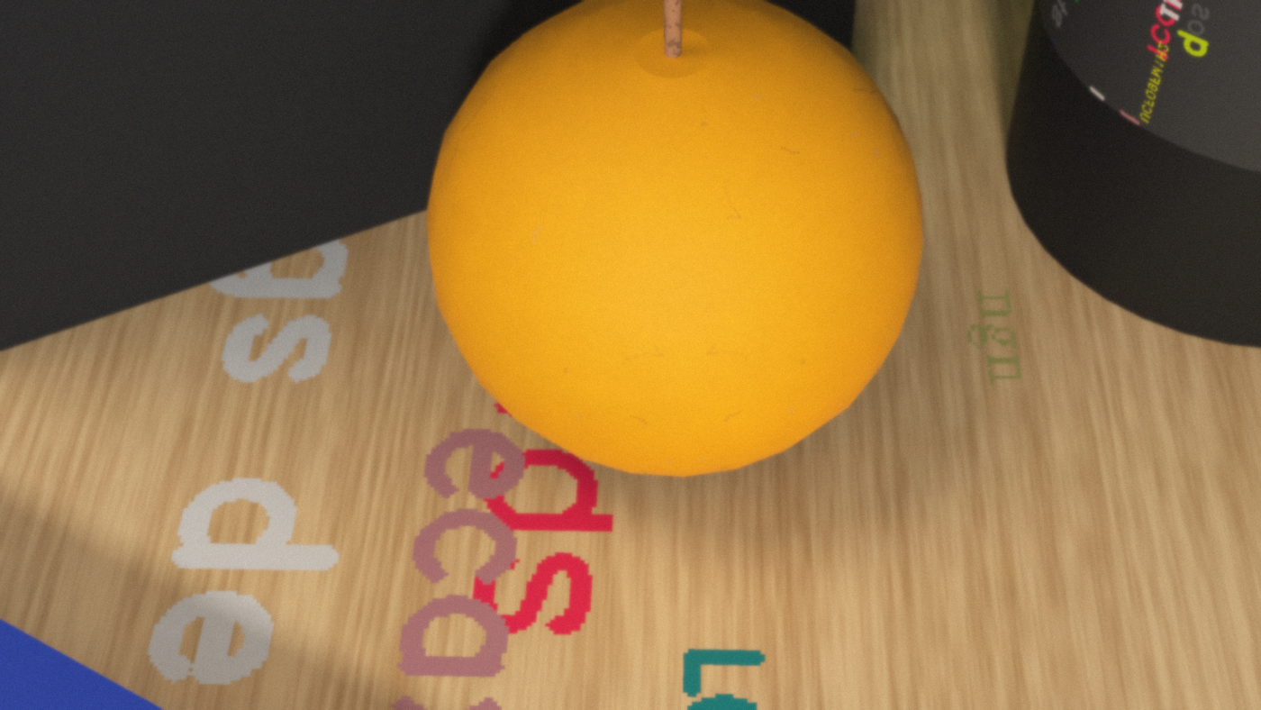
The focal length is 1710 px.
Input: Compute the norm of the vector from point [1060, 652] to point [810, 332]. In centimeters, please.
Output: 6.6
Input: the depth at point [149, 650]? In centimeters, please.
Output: 26.5
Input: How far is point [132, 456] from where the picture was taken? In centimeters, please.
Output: 29.0
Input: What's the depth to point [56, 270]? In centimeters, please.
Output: 29.9
